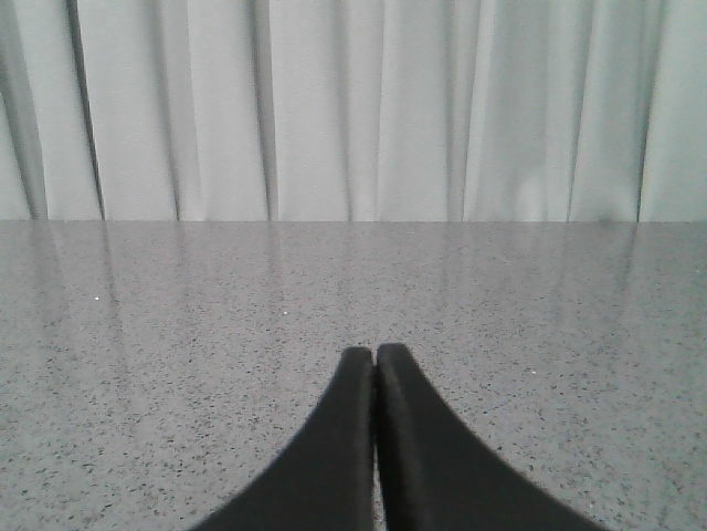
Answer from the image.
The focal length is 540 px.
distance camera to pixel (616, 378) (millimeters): 366
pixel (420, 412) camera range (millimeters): 88
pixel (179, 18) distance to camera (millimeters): 718
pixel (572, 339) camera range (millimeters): 420
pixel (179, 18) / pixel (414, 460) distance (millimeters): 752
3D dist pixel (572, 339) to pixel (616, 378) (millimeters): 56
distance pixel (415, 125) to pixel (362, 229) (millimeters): 155
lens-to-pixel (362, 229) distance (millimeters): 723
